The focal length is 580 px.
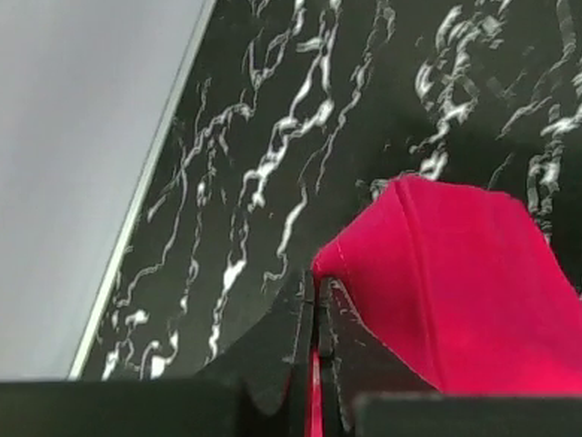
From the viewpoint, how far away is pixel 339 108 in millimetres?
499

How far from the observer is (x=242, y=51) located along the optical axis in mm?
537

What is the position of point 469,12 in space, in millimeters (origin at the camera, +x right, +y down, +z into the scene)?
(148, -170, 469)

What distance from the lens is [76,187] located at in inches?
20.67

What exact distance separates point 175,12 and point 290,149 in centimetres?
17.5

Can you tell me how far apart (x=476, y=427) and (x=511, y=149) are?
0.449m

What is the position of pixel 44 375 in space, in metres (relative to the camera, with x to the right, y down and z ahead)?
(-0.237, 0.151, 0.574)

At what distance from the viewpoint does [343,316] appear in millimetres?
107

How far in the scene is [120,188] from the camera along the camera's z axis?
55.4 centimetres

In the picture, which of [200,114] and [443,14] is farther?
[200,114]

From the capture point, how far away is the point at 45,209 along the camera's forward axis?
19.86 inches

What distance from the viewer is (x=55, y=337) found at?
57.0 centimetres

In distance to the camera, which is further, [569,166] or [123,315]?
[123,315]

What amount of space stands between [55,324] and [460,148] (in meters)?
0.405

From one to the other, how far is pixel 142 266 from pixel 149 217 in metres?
0.046

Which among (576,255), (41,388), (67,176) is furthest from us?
(67,176)

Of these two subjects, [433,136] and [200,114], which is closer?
[433,136]

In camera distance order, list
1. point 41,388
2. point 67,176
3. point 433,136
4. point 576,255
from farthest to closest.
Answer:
point 67,176 > point 433,136 > point 576,255 > point 41,388

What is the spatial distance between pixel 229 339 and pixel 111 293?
0.128 m

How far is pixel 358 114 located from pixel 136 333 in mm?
282

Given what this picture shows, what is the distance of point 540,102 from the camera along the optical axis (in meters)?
0.443

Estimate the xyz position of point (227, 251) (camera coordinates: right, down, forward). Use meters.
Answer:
(-0.055, 0.029, 0.520)

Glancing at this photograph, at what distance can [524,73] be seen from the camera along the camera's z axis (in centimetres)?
44.9
